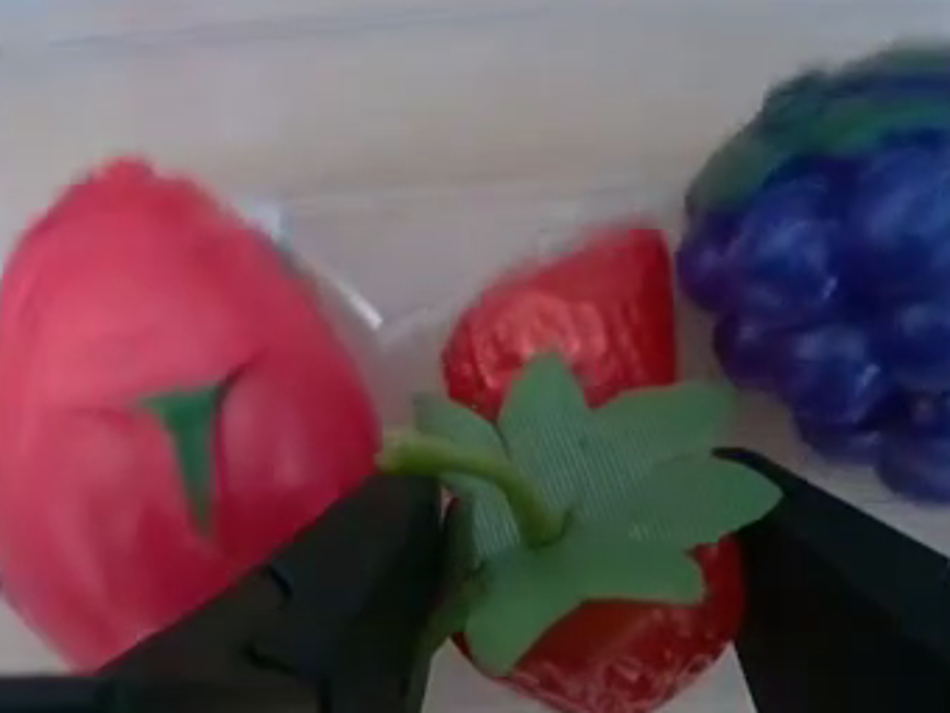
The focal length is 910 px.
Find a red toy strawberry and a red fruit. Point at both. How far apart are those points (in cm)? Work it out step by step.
Red toy strawberry: at (590, 610), depth ≈ 8.9 cm
Red fruit: at (149, 303), depth ≈ 9.3 cm
Gap in the image plane ≈ 5.4 cm
Depth gap = 9.3 - 8.9 = 0.4 cm
Total distance = √(gap in the image plane² + depth gap²) = √(5.4² + 0.4²) = 5.4 cm
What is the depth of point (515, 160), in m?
0.14
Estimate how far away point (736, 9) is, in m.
0.14
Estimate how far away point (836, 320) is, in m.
0.10
